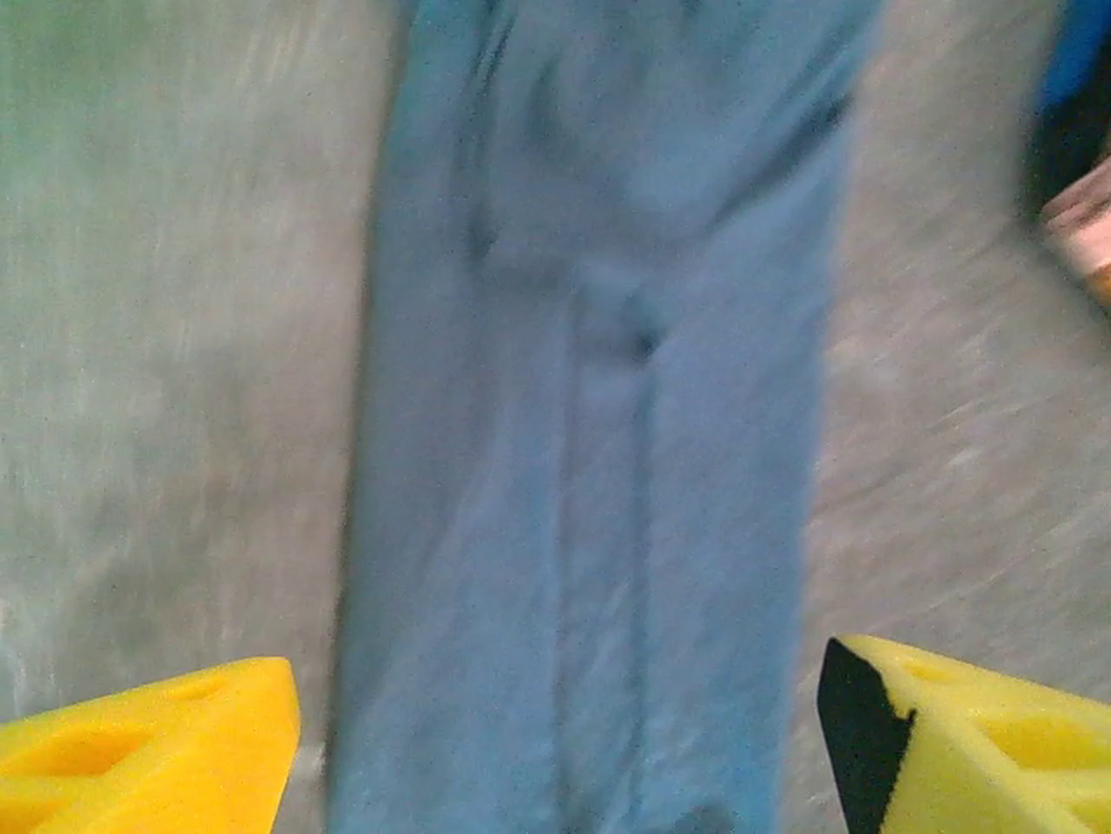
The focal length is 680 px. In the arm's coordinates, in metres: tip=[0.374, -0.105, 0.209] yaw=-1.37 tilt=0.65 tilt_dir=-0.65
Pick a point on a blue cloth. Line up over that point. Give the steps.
Blue cloth: pixel (591, 435)
Where the gripper would land: (314, 496)
Error right in the picture ~ 0.121 m
Error up in the picture ~ 0.018 m
Picture right, in the arm's axes = (cos(yaw), sin(yaw)) = (cos(-1.37), sin(-1.37)) = (0.199, -0.980)
Picture up, in the arm's axes = (-sin(yaw), cos(yaw)) = (0.980, 0.199)
Move = error right * picture right + error up * picture up = 0.121 * (0.199, -0.980) + 0.018 * (0.980, 0.199) = (0.042, -0.115) m
New position = tip + move = (0.374, -0.105) + (0.042, -0.115) = (0.416, -0.220) m
Length of the move = sqrt(0.042**2 + (-0.115)**2) = 0.122 m
Lined up already (within 0.02 m)? 0.122 >= 0.02, so no
